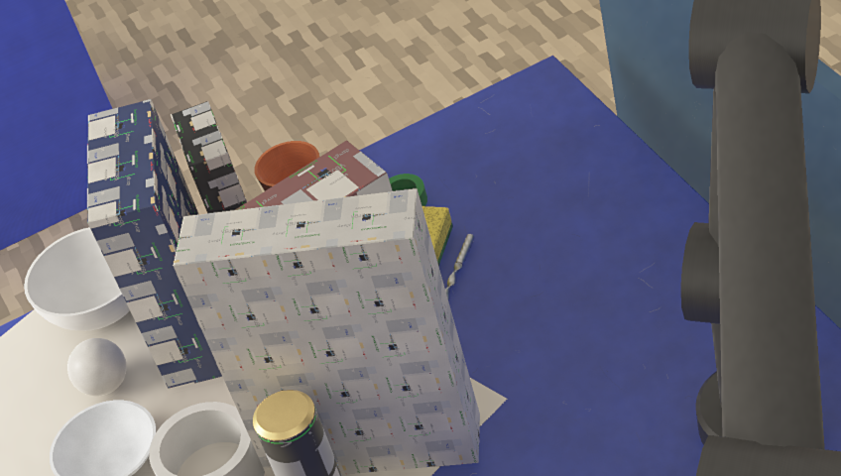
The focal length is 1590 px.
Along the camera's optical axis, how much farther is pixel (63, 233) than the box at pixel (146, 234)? Pixel (63, 233) is 1.72 metres farther back.
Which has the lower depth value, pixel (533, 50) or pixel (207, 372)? It looks like pixel (207, 372) is nearer.
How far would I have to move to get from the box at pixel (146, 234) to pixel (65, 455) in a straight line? I'd say 0.24 metres.
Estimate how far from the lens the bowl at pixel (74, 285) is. 1.67 metres, roughly.
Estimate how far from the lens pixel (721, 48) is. Approximately 1.18 metres.
